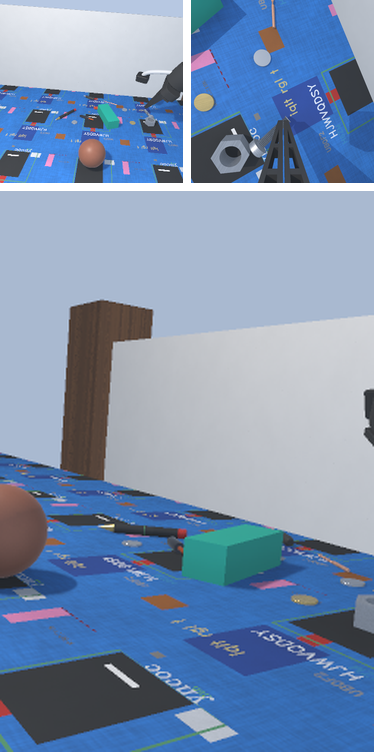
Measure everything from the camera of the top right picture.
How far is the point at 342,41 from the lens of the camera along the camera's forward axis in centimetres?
15.5

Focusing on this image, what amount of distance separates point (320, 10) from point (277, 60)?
0.295 feet

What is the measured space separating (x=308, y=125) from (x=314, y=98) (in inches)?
1.41

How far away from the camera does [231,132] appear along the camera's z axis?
130 millimetres

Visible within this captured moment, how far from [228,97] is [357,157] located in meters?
0.189

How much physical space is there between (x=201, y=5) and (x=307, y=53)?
0.400ft

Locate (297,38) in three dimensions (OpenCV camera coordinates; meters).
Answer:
(0.019, -0.069, 0.144)

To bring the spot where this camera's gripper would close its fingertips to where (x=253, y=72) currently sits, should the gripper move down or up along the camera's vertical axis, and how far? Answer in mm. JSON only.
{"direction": "up", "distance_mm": 54}

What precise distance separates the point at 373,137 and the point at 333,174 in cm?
7.7

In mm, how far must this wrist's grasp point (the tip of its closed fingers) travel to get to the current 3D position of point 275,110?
31

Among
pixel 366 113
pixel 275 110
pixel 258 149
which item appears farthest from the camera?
pixel 366 113

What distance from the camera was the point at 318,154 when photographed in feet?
0.484

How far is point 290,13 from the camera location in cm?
14.3

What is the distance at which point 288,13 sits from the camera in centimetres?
14.3

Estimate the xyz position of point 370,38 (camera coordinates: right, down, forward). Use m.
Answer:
(0.339, -0.202, 0.431)

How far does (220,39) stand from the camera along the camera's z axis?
129mm

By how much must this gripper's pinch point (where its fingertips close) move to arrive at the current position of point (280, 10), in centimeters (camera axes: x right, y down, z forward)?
(-0.4, -13.3, 3.0)

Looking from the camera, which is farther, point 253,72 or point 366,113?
point 366,113

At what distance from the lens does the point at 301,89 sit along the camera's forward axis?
0.475 feet

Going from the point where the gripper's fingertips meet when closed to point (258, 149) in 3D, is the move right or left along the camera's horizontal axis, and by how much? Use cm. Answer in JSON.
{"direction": "left", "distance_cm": 2.6}

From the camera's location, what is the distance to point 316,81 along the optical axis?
14.8 centimetres

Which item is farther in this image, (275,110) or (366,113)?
(366,113)

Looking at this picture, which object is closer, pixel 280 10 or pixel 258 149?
pixel 258 149

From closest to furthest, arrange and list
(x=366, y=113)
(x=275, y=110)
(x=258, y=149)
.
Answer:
(x=258, y=149) → (x=275, y=110) → (x=366, y=113)

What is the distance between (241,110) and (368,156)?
186 millimetres

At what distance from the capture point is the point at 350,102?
0.156 m

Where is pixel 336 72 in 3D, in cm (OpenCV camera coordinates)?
(7.4, -2.6, 15.3)
